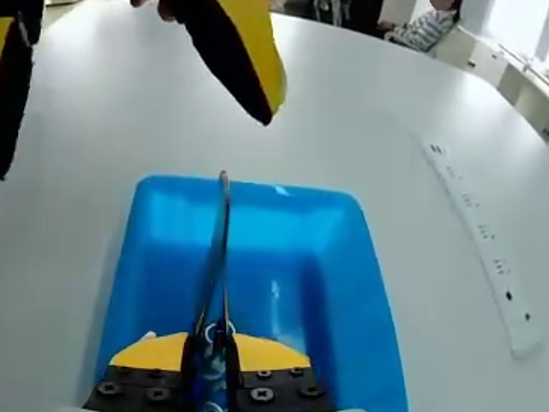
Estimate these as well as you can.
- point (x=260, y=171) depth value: 10.1in
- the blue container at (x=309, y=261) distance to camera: 7.9in
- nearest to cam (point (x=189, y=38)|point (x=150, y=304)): point (x=150, y=304)
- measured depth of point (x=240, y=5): 3.7in
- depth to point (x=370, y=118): 14.6in
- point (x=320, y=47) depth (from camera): 20.6in
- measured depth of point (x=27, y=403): 4.0in
